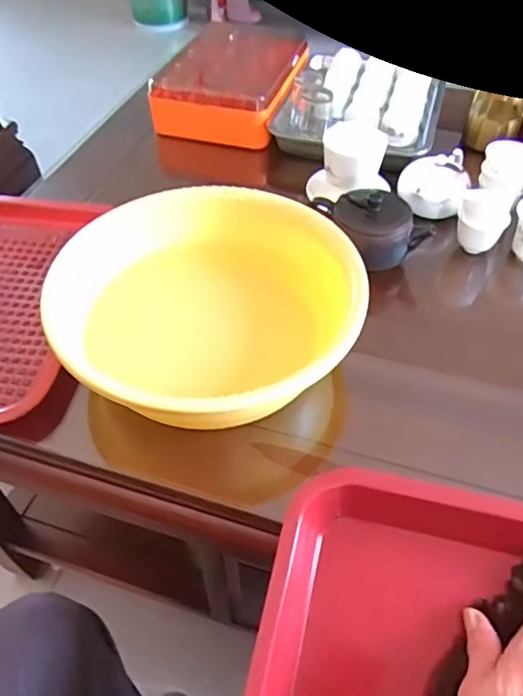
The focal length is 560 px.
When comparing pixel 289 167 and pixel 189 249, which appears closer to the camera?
pixel 189 249

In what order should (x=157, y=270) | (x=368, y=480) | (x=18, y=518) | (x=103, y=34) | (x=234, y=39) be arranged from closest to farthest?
(x=368, y=480) < (x=157, y=270) < (x=18, y=518) < (x=234, y=39) < (x=103, y=34)

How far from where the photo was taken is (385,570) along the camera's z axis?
445mm

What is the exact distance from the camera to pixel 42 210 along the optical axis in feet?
2.278

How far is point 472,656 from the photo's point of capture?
38.1cm

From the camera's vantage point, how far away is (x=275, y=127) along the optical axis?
31.72 inches

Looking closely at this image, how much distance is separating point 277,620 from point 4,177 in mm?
1060

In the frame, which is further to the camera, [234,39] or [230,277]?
[234,39]

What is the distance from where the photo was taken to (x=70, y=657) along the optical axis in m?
0.463

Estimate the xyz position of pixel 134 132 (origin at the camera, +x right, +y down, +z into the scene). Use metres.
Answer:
(-0.186, -0.316, 0.821)

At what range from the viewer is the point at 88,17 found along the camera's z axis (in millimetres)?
2286

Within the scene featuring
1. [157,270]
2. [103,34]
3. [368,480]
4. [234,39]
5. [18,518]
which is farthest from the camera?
[103,34]

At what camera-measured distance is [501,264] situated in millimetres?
690

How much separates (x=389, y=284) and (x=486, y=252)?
12.0 centimetres

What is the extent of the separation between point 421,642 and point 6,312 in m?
0.511

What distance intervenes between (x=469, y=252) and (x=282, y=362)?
28.2cm

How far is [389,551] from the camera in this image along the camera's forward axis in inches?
17.58

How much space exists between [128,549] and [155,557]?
0.156 ft

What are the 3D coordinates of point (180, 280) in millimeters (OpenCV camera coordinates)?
(-83, -69, 574)

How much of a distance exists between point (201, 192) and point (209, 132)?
0.293 m

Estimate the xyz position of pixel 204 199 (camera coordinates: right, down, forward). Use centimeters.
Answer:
(-6.0, -15.6, 58.7)

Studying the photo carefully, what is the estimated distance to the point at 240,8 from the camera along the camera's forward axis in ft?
7.443

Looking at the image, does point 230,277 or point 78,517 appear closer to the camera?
point 230,277
